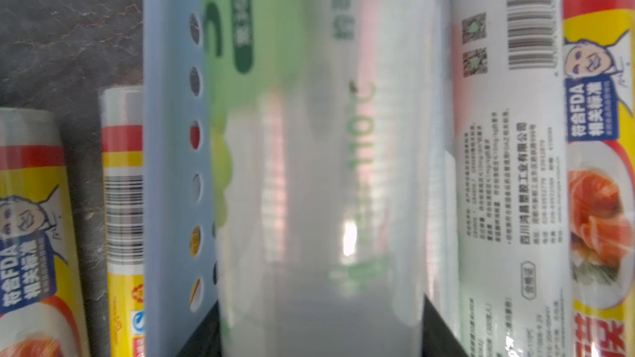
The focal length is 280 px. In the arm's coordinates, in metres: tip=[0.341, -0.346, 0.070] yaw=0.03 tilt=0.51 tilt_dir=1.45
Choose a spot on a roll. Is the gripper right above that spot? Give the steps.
Roll: pixel (516, 298)
Going straight down, the gripper lands at: (314, 275)
Error right in the image ≈ 0.080 m
Error up in the image ≈ -0.008 m
Image right, in the arm's axes = (cos(yaw), sin(yaw)) = (cos(0.03), sin(0.03)) = (1.000, 0.030)
Image up, in the arm's axes = (-sin(yaw), cos(yaw)) = (-0.030, 1.000)
Move = error right × image right + error up × image up = 0.080 × (1.000, 0.030) + (-0.008) × (-0.030, 1.000) = (0.080, -0.006) m
Goal = tip + move = (0.341, -0.346) + (0.080, -0.006) = (0.421, -0.352) m
Length of the move = √(0.080² + (-0.006)²) = 0.080 m
Lined up (within 0.02 m)? 0.080 ≥ 0.02, so no
